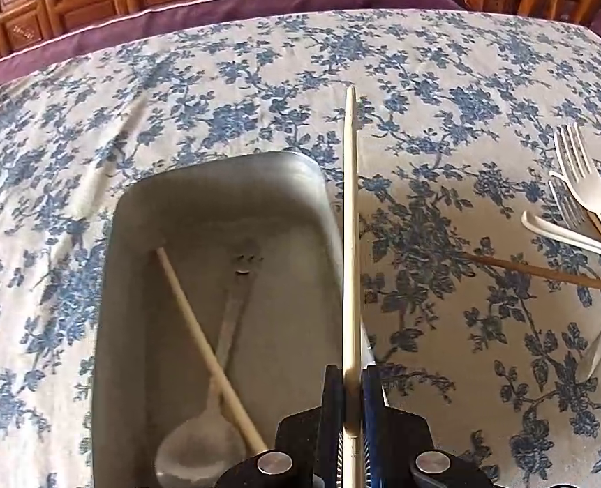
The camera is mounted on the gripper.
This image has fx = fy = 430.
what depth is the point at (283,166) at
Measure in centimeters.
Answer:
Roughly 25.5 centimeters
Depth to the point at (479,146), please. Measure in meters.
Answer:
Roughly 0.332 meters
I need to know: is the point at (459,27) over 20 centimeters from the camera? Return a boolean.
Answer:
True
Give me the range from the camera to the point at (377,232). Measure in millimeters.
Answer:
Roughly 276 millimeters
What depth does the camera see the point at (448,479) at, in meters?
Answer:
Roughly 0.064 meters
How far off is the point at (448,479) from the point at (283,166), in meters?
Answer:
Roughly 0.213 meters
